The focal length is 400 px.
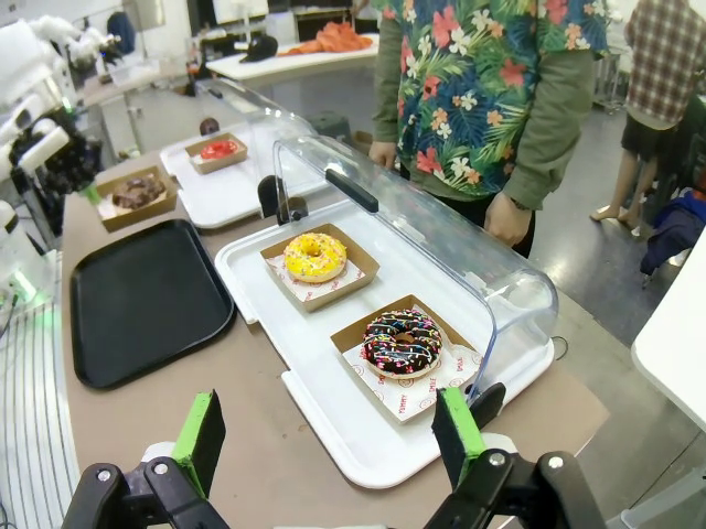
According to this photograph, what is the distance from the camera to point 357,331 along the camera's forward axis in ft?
1.635

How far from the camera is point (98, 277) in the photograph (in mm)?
633

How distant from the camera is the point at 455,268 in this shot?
1.137ft

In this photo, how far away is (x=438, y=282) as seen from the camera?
0.583 meters

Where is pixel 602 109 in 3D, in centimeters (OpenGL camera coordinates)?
(278.5, 182.1, -359.8)

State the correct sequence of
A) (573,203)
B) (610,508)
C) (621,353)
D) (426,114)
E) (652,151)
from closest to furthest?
1. (426,114)
2. (610,508)
3. (621,353)
4. (652,151)
5. (573,203)

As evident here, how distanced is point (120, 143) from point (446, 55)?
3.459 metres

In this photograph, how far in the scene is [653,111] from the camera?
1.397 meters

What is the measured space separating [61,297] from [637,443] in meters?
1.663

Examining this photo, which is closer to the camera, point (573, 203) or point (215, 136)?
point (215, 136)

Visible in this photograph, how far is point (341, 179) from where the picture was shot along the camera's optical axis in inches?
16.70

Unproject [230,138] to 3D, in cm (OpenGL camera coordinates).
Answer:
(-33.2, 36.0, -99.7)

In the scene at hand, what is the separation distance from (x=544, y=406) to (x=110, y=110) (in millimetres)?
4687

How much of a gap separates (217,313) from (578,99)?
2.080 feet

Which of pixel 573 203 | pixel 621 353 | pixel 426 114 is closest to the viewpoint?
pixel 426 114

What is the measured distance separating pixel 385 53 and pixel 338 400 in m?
0.705

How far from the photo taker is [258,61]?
171.3cm

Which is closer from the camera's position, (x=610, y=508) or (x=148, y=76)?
(x=610, y=508)

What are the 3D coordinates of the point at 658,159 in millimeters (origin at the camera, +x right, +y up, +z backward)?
(1578, 588, -1586)

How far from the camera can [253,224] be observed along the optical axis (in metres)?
0.728

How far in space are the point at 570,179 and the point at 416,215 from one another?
248.2 cm

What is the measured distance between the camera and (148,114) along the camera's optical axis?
3892mm

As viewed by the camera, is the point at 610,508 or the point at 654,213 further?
the point at 654,213
